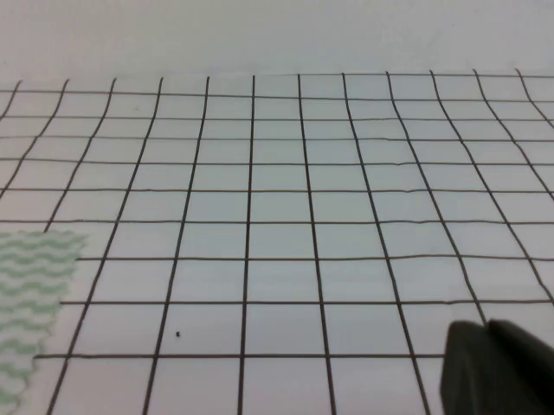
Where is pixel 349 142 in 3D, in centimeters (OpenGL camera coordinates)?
(7.0, 7.3, -50.1)

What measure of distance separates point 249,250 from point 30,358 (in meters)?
0.154

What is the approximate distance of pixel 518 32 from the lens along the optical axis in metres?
0.595

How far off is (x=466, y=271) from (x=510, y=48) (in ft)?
1.164

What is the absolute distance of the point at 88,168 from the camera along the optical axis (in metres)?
0.464

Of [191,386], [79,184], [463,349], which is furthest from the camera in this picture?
[79,184]

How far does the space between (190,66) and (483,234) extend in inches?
14.67

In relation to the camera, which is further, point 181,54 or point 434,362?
point 181,54

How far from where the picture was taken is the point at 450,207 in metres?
0.427

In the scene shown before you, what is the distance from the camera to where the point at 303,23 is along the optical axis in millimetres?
576

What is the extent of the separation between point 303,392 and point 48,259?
20.1 centimetres

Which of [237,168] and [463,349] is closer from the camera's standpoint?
[463,349]

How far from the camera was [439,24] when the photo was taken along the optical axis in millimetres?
585

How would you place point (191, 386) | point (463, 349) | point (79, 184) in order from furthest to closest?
point (79, 184)
point (191, 386)
point (463, 349)

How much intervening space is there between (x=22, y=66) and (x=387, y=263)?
46.8cm

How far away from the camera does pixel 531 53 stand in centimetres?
61.1

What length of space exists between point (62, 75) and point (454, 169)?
1.429ft

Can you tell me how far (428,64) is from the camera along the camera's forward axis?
0.614m

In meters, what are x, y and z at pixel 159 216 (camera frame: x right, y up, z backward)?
(-0.090, 0.002, -0.411)

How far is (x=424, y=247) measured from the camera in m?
0.388

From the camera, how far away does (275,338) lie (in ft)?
1.049

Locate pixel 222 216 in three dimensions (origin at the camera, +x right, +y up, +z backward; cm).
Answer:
(-4.1, 0.2, -41.1)
